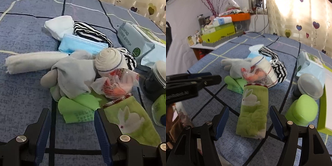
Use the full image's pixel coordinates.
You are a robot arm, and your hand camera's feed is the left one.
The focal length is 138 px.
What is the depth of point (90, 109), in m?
0.19
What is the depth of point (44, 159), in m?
0.14
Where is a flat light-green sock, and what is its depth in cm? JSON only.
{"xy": [77, 108], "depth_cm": 17.8}
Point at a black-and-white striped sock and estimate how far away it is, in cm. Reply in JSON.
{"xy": [90, 32], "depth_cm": 25.8}
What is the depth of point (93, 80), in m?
0.19
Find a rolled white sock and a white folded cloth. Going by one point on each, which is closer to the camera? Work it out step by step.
Rolled white sock: pixel (109, 61), depth ≈ 18.0 cm
White folded cloth: pixel (60, 25), depth ≈ 26.4 cm
Comparison: 18.0 < 26.4
Answer: rolled white sock
